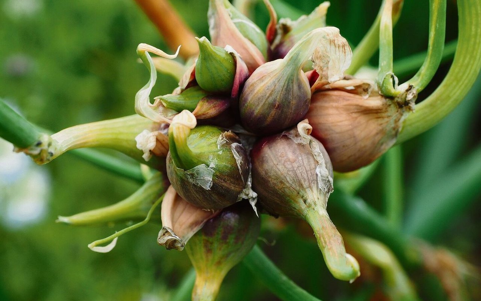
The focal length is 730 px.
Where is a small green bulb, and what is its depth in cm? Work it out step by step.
Pixel: (206, 163)
Edges: (175, 117), (232, 204)
Size in the image = √((232 − 175)² + (204 − 117)²) = 104 px
True size ≈ 2.6 cm
Depth = focal length × true size / size in the image = 730 × 2.6 / 104 = 18.2 cm
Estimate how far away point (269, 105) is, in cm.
18.6
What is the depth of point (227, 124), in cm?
19.6
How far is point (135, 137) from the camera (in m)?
0.194
